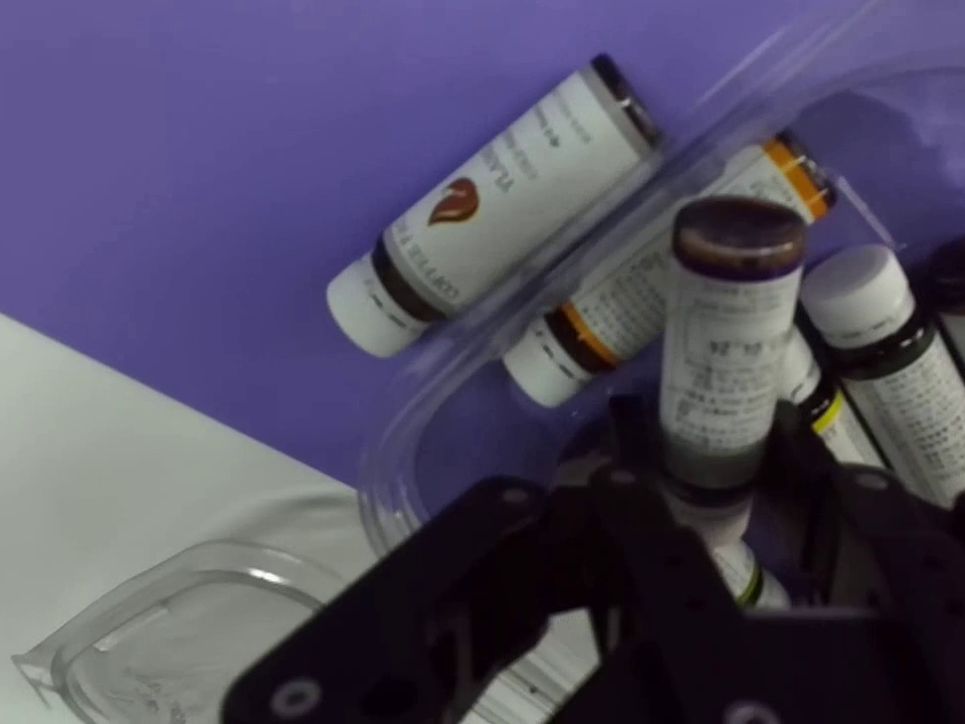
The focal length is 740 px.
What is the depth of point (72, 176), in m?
0.165
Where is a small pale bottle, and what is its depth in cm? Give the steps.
Position in the image: (733, 351)
Edge pixels: (662, 366), (777, 376)
Size in pixels = √((777 - 662)² + (376 - 366)²) = 115 px
Real size ≈ 2.2 cm
Depth = focal length · real size / size in pixels = 740 · 2.2 / 115 = 14.2 cm
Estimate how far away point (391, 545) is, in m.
0.219
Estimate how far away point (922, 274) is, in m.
0.175
